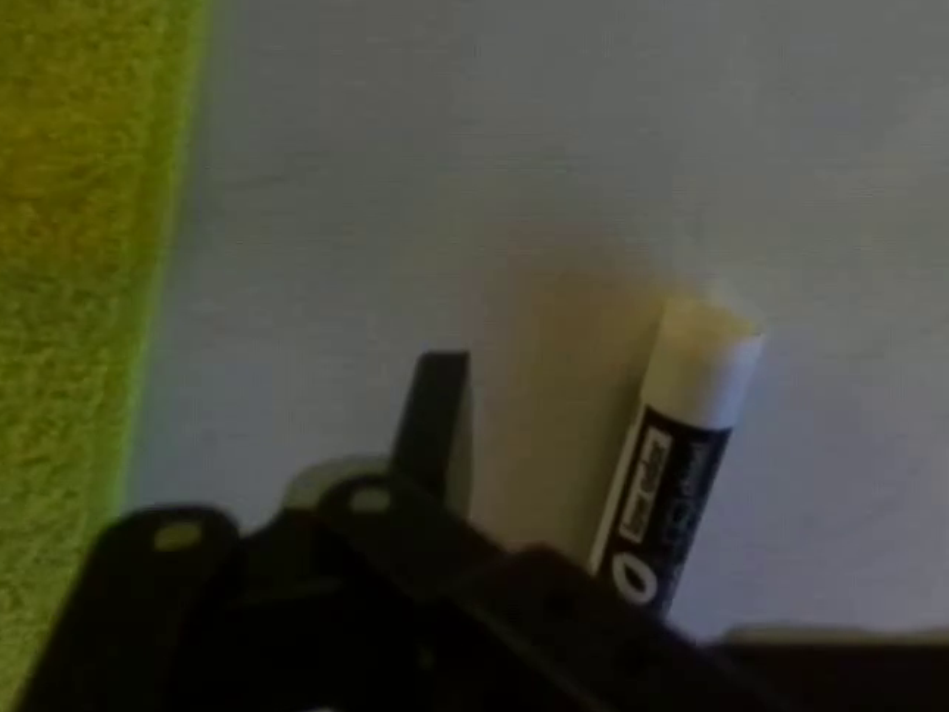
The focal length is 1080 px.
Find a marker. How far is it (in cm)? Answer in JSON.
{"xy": [708, 346], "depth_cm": 18.6}
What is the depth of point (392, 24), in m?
0.175
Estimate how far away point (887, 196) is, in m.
0.201
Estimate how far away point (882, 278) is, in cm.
20.6
